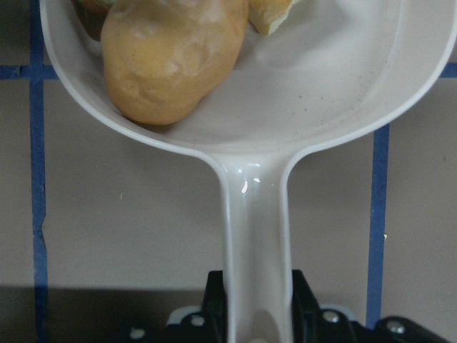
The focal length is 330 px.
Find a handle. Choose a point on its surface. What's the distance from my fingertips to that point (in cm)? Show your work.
Where the fingertips would meet: pixel (255, 293), depth ≈ 16.0 cm
Handle: pixel (258, 268), depth ≈ 14.4 cm
Ahead = object depth - fingertip depth = 14.4 - 16.0 = -1.6 cm
Right of the fingertips ≈ 0.0 cm
Down from the fingertips ≈ -1.7 cm
Straight-line distance = √(ahead² + right² + down²) = √((-1.6)² + 0.0² + (-1.7)²) = 2.3 cm
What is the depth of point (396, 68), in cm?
18.8
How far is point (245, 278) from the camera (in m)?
0.143
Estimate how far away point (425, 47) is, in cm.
17.5
